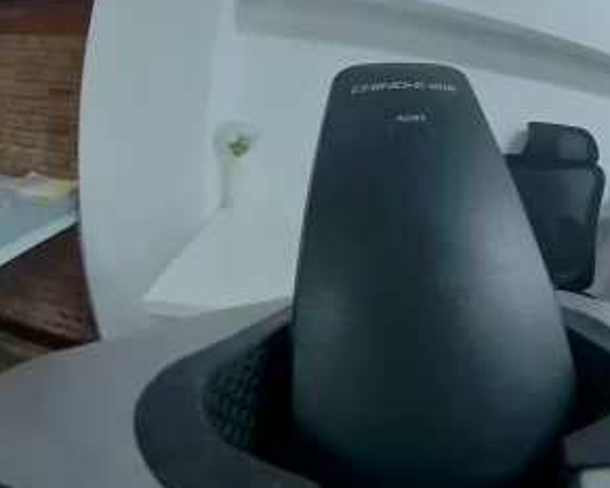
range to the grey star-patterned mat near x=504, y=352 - can't see any grey star-patterned mat
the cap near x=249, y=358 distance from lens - no cap visible
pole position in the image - no pole visible
nearer to lens (the point at x=552, y=240 / the telephone near x=423, y=272) - the telephone near x=423, y=272
